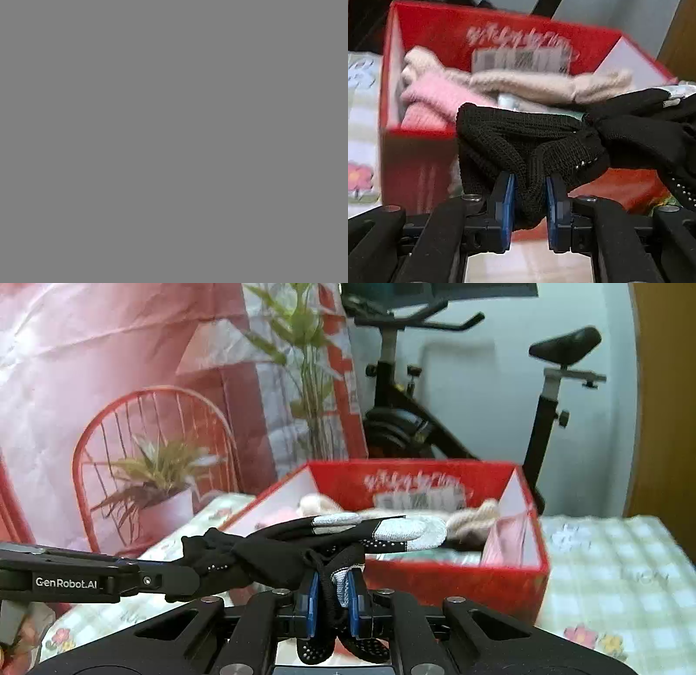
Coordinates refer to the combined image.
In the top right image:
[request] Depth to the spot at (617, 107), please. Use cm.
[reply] approximately 20.6 centimeters
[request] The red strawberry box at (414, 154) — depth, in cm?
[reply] approximately 23.7 centimeters
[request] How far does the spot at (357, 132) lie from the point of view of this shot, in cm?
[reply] approximately 39.2 centimeters
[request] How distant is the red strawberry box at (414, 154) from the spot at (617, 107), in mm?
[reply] approximately 130 millimeters
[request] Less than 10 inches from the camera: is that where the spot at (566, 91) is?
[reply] nope
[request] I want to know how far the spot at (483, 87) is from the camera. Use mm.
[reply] approximately 386 millimeters
